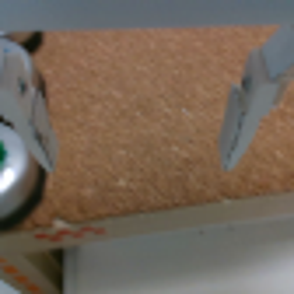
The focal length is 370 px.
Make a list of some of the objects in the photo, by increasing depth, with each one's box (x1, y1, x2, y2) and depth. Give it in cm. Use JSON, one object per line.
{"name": "silver can", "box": [0, 122, 46, 228], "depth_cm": 23.7}
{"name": "cardboard box", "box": [0, 192, 294, 256], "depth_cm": 26.7}
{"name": "cardboard box", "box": [0, 252, 63, 294], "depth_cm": 31.1}

